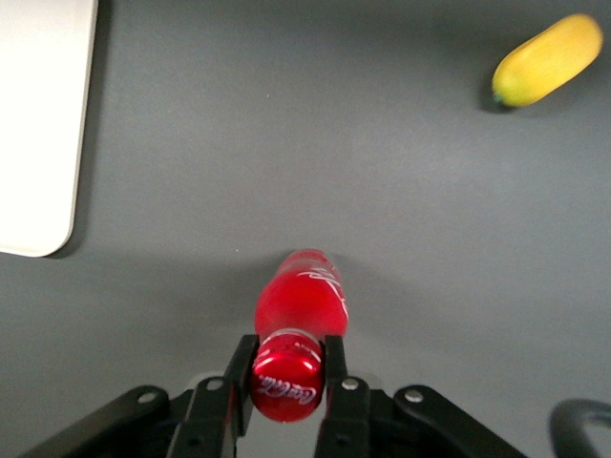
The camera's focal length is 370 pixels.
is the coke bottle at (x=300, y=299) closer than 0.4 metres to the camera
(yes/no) Yes
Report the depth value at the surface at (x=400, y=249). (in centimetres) About 33.7 centimetres from the camera.
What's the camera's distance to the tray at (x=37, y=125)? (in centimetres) 32.7 centimetres, roughly.
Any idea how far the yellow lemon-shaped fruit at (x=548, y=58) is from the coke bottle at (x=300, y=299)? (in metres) About 0.268 metres apart.
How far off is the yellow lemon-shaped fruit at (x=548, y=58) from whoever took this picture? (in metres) I'd estimate 0.278 metres.
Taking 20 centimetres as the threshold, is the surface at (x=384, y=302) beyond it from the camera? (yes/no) Yes
